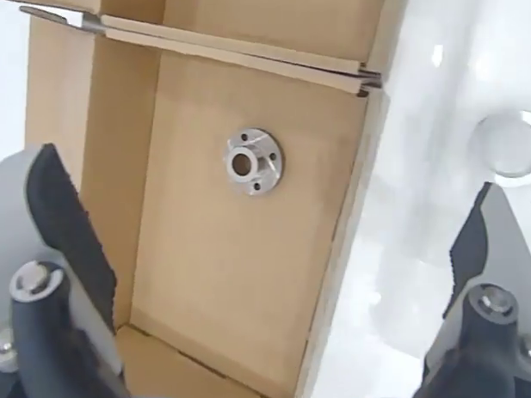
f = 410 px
From the image, the width of the metal flange is estimated at 0.047 m.
In this image, the depth of the metal flange is roughly 0.329 m.
